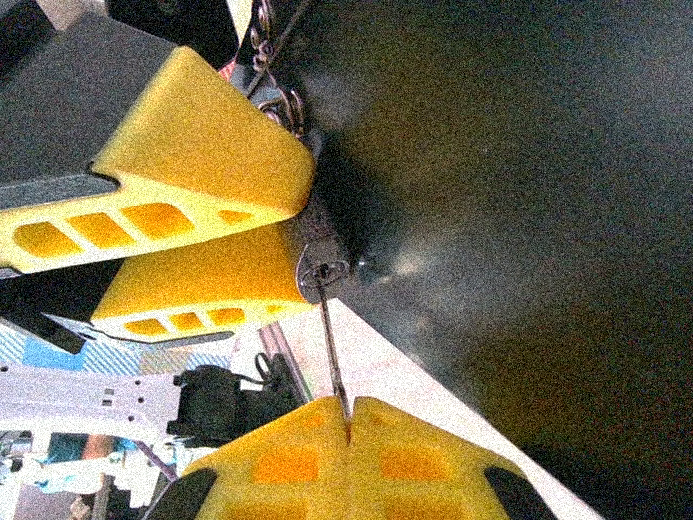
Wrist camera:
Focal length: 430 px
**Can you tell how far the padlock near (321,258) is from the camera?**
3.5 inches.

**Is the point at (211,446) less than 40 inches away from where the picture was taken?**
Yes.

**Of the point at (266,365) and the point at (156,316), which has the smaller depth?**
The point at (156,316).

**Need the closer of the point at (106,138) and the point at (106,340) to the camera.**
The point at (106,138).

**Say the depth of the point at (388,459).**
2.8 inches.

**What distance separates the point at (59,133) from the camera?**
2.9 inches.

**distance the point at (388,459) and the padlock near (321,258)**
1.6 inches.

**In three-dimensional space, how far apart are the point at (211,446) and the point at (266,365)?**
6.1 inches.

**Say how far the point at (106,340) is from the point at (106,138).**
2.9 inches.

